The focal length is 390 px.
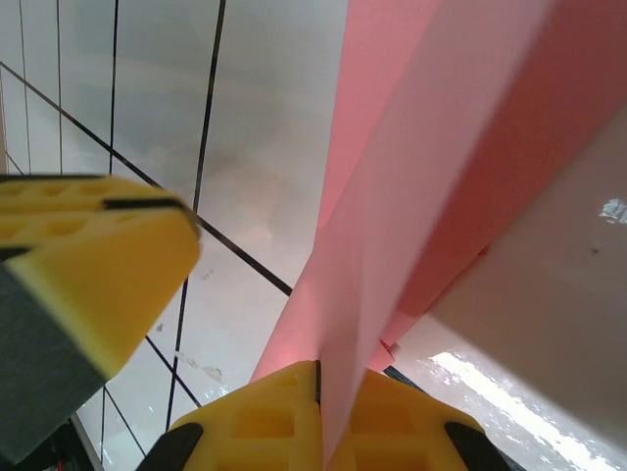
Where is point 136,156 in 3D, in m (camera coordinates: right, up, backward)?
(-0.099, 0.047, -0.217)

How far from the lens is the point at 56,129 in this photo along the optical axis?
312 millimetres

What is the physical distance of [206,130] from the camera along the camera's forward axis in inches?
6.56

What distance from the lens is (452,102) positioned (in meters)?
0.090

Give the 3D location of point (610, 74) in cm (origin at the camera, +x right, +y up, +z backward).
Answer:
(5.6, 3.1, -7.2)

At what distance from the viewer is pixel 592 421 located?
84 mm

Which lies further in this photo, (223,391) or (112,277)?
(223,391)

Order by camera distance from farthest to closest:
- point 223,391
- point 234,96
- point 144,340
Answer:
point 144,340
point 223,391
point 234,96

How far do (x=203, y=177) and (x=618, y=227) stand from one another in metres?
0.149

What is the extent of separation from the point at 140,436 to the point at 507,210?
0.296 m

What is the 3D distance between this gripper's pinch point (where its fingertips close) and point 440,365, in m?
0.036

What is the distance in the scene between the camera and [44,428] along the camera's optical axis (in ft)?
0.307

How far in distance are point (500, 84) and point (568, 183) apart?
0.082 ft

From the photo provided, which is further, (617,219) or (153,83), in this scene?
(153,83)

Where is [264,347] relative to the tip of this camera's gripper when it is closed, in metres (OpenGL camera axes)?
(-0.023, -0.011, -0.068)

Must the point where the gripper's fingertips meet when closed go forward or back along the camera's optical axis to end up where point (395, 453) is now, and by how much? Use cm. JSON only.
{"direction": "back", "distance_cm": 3.6}

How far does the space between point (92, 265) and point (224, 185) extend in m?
0.084

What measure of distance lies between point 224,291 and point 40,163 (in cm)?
29.8

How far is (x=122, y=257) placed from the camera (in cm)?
9.0

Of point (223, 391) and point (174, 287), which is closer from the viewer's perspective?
point (174, 287)

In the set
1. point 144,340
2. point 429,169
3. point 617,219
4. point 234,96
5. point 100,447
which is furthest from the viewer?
point 100,447

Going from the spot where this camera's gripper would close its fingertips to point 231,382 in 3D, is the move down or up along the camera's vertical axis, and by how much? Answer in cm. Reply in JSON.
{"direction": "down", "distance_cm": 3.3}

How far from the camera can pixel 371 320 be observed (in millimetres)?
84

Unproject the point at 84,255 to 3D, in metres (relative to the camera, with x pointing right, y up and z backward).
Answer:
(-0.050, -0.003, -0.084)

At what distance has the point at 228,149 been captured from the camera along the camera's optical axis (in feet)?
0.518

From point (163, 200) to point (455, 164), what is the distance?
78 mm

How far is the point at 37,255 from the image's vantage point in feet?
0.256
